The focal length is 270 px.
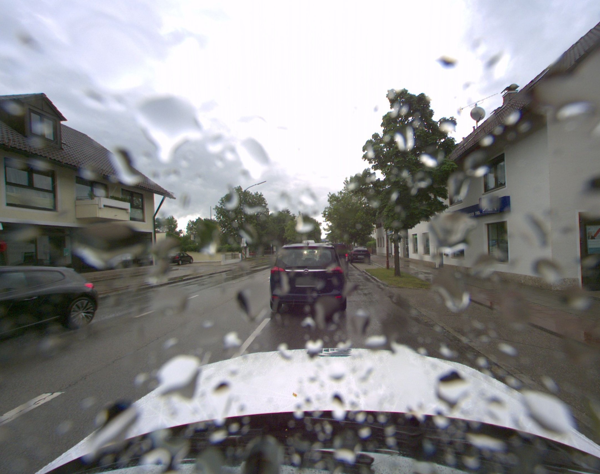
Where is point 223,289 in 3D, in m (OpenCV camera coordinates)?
(-2.87, 1.99, 10.75)

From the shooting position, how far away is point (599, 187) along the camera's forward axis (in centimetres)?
719

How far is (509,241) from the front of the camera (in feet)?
30.5

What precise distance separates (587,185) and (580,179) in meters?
0.24

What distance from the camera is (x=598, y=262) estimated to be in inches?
399

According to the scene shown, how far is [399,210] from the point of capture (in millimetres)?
12580

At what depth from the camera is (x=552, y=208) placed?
7.39 metres

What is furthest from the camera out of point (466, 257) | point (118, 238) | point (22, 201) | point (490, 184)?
point (118, 238)

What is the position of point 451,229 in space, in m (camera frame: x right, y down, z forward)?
(8.61, -0.41, 14.53)

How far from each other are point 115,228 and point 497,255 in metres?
22.3

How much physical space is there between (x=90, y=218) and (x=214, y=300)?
42.7 feet

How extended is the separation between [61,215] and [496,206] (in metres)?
21.1

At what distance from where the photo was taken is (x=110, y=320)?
6.74 metres

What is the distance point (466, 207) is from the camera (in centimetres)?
1222

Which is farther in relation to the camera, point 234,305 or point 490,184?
point 490,184

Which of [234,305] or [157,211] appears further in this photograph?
[157,211]

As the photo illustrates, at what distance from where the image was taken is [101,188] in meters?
19.2

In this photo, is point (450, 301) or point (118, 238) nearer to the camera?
point (450, 301)

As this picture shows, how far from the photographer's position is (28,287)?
570cm

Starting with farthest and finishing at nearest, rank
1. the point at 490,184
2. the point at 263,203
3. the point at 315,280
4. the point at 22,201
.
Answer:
the point at 263,203 → the point at 22,201 → the point at 490,184 → the point at 315,280

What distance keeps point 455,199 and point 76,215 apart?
21412 mm

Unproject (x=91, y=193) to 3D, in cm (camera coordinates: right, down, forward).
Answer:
(-1180, -242, 1688)

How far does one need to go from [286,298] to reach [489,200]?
874 cm
